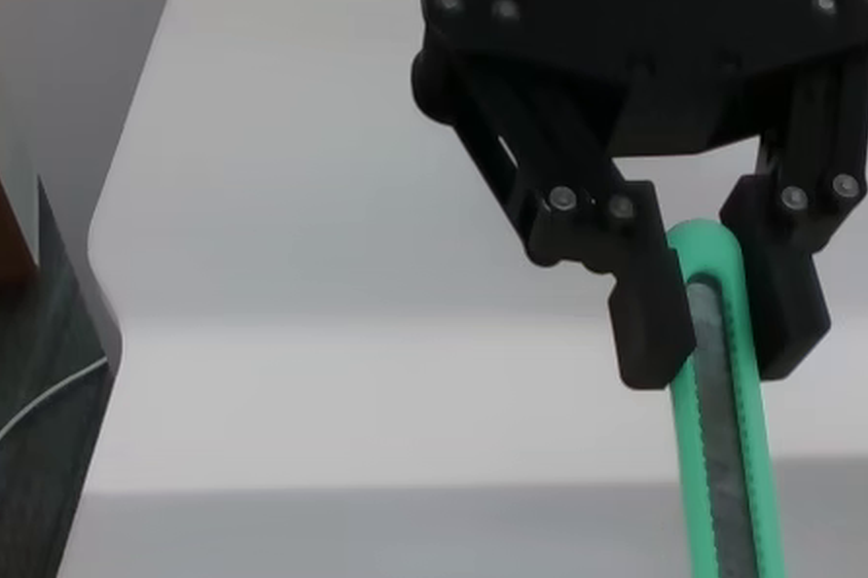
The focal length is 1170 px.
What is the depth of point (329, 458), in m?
0.358
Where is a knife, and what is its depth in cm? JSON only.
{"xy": [726, 520], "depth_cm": 20.0}
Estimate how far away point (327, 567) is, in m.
0.334
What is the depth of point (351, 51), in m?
0.489
